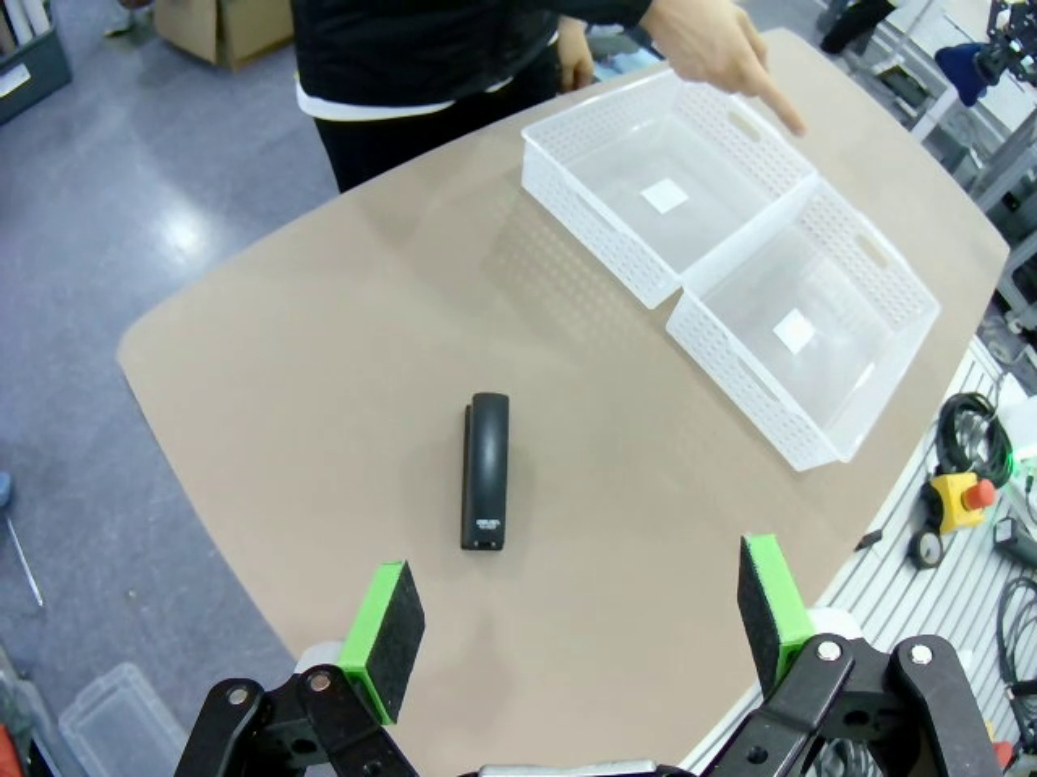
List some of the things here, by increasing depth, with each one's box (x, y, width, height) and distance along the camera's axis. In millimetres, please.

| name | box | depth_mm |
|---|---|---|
| white plastic basket | [668, 183, 272, 288] | 592 |
| white plastic basket | [522, 71, 295, 237] | 637 |
| black cable coil | [935, 392, 78, 97] | 740 |
| clear plastic container | [58, 664, 128, 113] | 987 |

